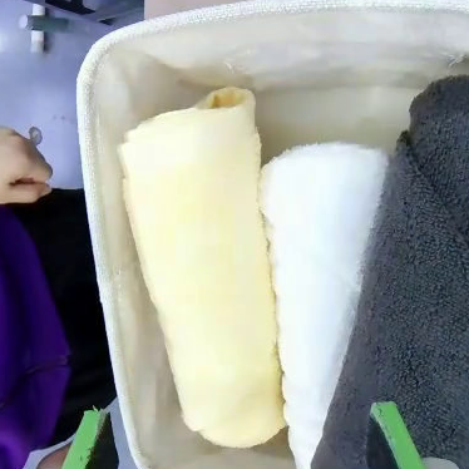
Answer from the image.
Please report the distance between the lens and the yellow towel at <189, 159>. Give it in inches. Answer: 8.3 in
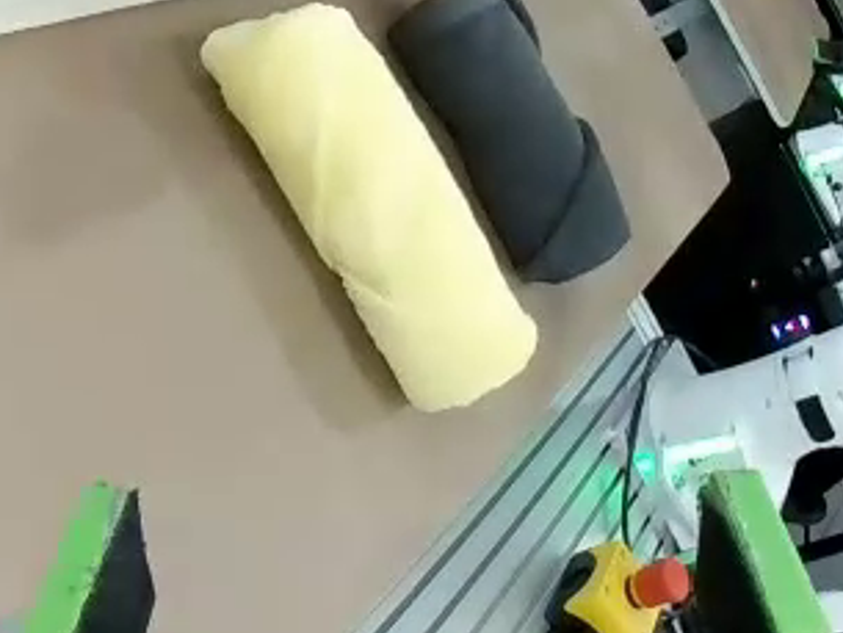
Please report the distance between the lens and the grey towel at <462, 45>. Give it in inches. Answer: 24.6 in
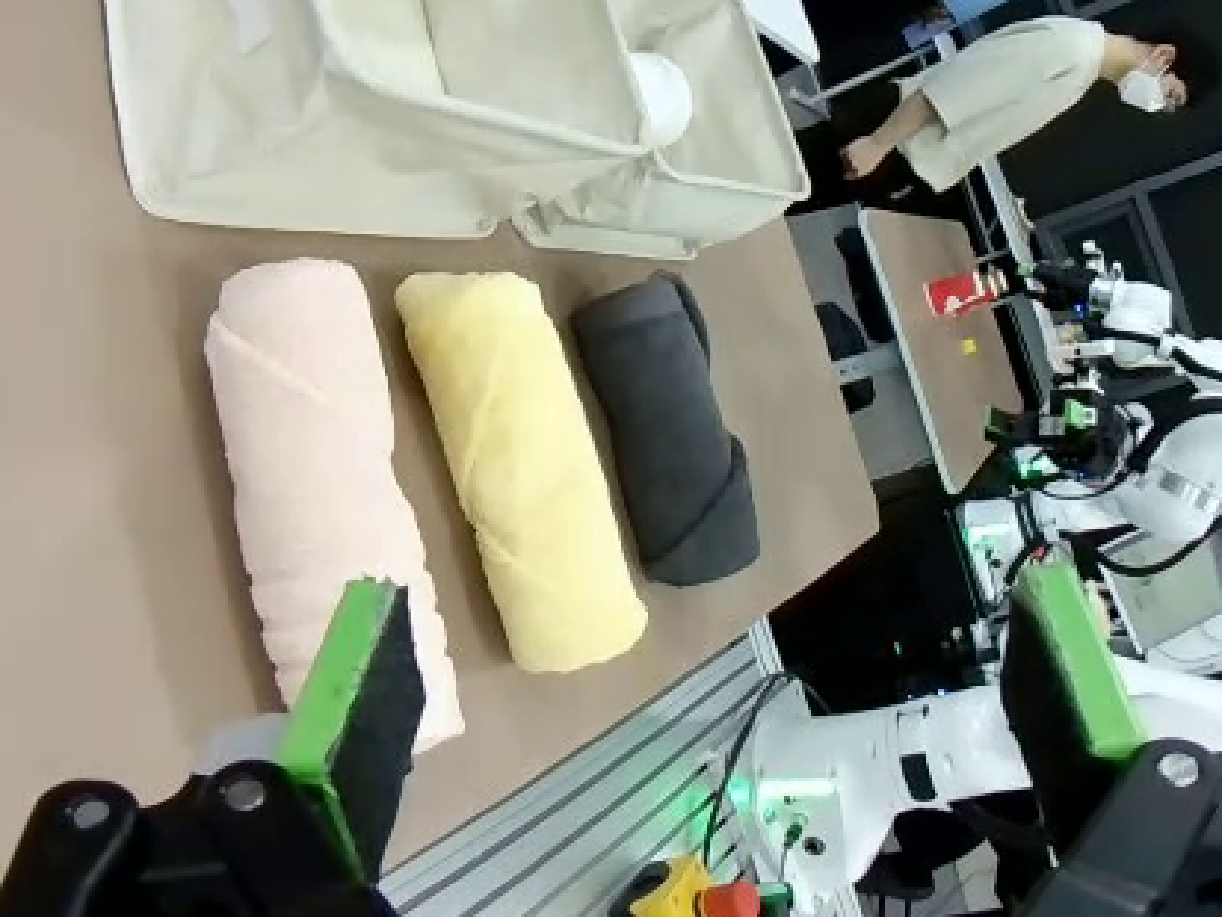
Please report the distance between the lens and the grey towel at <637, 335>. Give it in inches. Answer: 27.9 in
